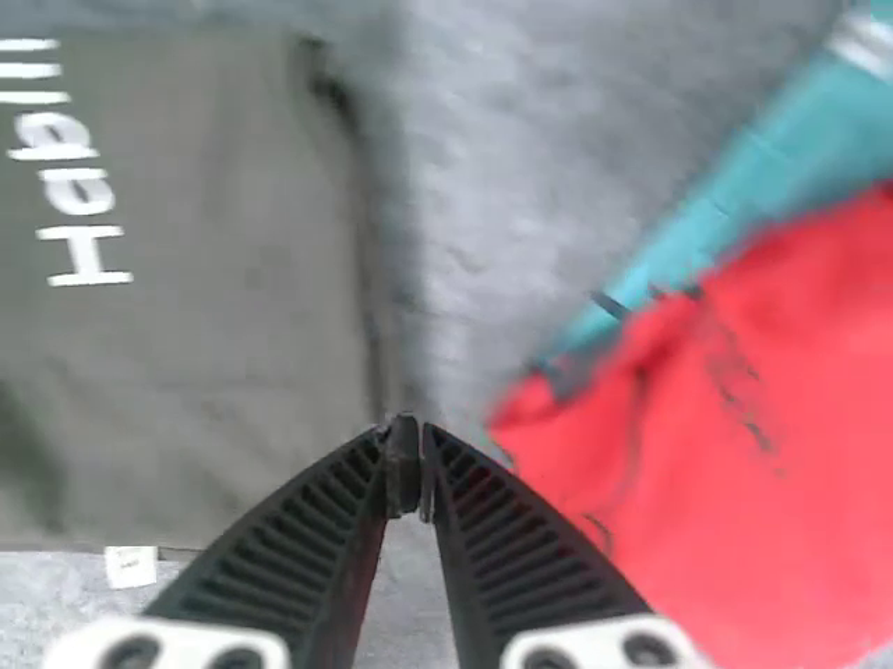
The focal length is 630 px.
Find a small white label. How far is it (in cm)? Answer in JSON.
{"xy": [133, 566], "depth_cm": 25.4}
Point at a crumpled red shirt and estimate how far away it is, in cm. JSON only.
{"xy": [754, 462], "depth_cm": 19.2}
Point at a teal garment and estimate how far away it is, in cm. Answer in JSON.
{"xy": [782, 155], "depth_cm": 17.5}
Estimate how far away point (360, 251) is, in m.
0.20
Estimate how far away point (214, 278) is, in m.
0.20
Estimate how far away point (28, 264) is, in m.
0.20
